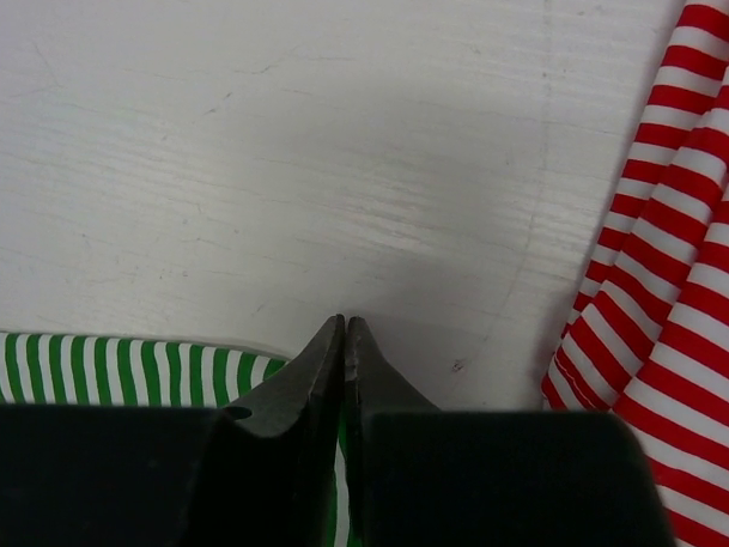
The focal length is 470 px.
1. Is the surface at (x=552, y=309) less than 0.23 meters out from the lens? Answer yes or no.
yes
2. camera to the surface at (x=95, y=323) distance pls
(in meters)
~0.170 meters
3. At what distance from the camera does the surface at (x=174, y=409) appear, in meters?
~0.034 meters
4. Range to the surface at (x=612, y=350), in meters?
~0.116 meters
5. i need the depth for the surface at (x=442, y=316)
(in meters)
~0.144 meters
